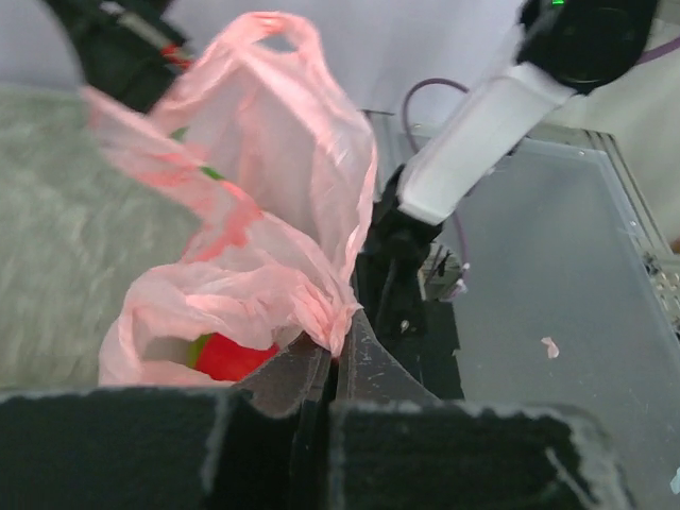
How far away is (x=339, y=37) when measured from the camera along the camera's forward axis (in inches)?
25.19

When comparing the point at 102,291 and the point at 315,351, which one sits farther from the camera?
the point at 102,291

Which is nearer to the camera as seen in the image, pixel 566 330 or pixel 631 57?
pixel 631 57

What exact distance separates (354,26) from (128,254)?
41.8cm

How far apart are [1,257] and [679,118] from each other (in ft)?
4.64

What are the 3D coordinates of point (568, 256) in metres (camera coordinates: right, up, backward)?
(0.361, -0.002, -0.701)

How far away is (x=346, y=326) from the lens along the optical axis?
11.5 centimetres

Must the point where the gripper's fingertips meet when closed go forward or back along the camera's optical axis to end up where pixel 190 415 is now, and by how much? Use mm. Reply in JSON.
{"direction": "back", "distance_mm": 116}

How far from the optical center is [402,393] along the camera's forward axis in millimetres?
77

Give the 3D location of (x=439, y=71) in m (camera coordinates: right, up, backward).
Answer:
(0.154, 0.283, -0.701)

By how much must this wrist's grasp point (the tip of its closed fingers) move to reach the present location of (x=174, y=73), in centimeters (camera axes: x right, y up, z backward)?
(-11.7, 14.5, -17.7)

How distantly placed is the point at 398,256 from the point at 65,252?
372 mm

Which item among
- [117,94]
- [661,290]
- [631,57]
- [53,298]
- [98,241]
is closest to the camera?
[631,57]

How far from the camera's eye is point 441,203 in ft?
1.50

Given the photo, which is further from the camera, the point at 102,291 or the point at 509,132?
the point at 102,291

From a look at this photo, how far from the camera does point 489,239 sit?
67.9cm

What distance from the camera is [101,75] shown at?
1.037 feet

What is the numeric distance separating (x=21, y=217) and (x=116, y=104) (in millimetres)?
295

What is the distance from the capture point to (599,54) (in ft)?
0.95

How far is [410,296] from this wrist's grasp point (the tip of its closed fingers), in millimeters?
439

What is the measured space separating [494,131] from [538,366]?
1.150 feet

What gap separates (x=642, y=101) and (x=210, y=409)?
1320 mm

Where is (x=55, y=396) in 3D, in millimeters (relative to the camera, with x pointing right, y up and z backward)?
(-21, -11, -35)

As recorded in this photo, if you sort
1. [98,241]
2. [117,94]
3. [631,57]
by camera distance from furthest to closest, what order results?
1. [98,241]
2. [117,94]
3. [631,57]

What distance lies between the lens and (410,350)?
1.815 ft

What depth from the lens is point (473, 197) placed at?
716mm

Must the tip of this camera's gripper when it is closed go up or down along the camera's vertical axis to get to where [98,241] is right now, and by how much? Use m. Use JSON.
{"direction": "up", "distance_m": 0.034}
